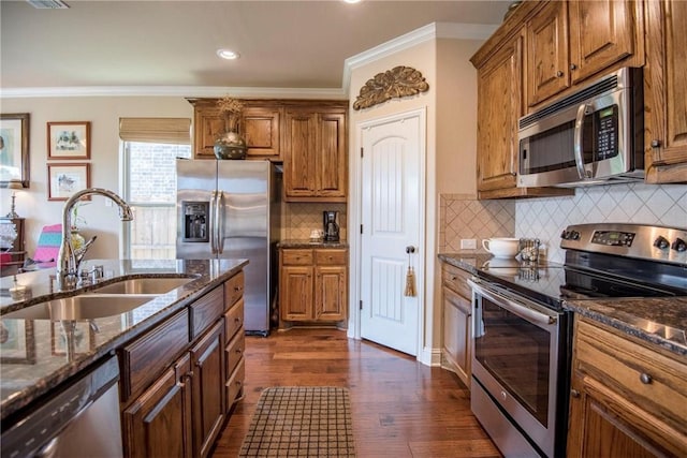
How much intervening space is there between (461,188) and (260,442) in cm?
224

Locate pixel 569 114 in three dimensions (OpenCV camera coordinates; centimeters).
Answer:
(109, -56, 173)

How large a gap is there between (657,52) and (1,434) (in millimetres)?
2114

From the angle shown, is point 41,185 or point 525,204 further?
point 41,185

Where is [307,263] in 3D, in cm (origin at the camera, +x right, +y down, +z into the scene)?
(-37, 35, 369)

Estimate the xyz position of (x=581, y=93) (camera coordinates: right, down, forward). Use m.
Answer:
(1.11, -0.63, 1.66)

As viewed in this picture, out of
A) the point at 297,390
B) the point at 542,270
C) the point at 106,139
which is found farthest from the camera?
the point at 106,139

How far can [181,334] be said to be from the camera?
134cm

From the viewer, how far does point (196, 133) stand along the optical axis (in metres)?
4.06

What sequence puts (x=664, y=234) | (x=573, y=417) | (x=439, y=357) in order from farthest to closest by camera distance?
(x=439, y=357) → (x=664, y=234) → (x=573, y=417)

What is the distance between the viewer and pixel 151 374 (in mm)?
1097

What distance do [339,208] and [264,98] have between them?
1571 mm

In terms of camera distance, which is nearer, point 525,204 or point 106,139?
point 525,204

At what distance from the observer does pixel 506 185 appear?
2404 mm

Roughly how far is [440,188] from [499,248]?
0.67m

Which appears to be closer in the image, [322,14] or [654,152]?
[654,152]

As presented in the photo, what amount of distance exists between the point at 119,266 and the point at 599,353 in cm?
228

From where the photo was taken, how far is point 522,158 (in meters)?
2.17

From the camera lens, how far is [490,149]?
262 cm

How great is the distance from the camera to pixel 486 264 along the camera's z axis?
2223 mm

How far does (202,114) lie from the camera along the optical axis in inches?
160

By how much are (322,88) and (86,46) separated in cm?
234

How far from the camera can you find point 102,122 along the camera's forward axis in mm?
4375
